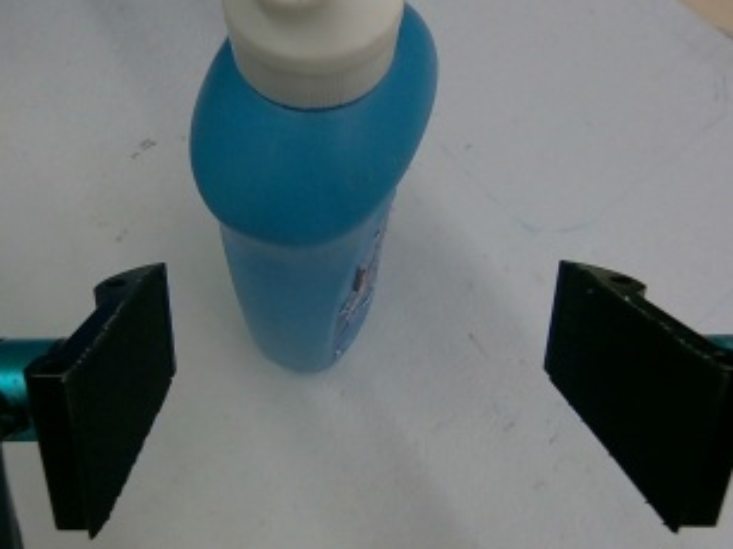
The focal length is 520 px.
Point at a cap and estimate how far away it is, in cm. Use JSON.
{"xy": [313, 25], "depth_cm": 8.3}
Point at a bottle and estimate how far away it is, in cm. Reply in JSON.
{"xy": [318, 91], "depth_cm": 9.5}
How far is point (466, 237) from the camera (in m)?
0.280
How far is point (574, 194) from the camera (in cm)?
29.0
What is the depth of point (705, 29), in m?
0.333
